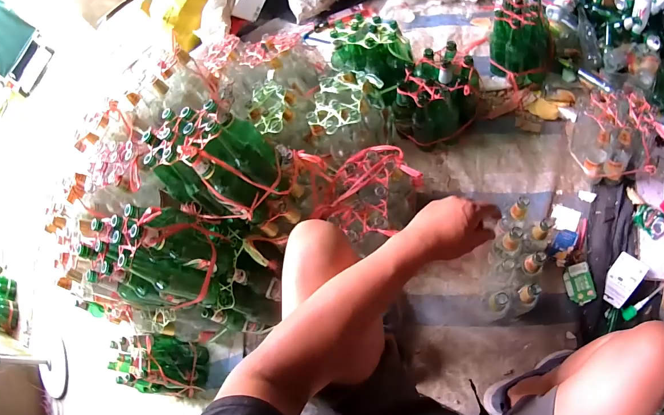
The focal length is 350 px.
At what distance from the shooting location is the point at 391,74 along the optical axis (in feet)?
3.331

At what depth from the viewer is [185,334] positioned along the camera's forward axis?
0.889 metres

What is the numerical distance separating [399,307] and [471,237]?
1.424ft

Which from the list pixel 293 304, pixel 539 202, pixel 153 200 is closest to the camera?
pixel 293 304

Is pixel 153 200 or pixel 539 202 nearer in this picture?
pixel 153 200

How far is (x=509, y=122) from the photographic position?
0.950 meters

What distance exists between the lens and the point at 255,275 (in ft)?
2.939

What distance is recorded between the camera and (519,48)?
87.0cm

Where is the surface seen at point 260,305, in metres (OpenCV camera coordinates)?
(-0.187, 0.244, 0.853)

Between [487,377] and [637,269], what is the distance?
0.513 metres

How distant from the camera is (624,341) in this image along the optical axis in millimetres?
323

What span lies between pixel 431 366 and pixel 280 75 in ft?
3.339

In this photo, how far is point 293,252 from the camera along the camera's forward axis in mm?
485

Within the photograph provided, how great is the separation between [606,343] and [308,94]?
1098 mm

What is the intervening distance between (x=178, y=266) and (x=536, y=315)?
2.809ft

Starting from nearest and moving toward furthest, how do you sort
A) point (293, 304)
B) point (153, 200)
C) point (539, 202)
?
point (293, 304) < point (153, 200) < point (539, 202)

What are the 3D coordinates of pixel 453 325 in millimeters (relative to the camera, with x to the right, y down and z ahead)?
(309, 306, 827)

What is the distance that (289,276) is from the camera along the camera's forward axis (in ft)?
1.571

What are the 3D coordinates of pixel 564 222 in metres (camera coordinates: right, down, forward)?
(0.637, 0.034, 0.812)

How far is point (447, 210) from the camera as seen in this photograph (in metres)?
0.442

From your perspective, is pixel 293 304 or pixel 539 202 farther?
pixel 539 202

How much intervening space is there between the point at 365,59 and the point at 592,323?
100.4cm
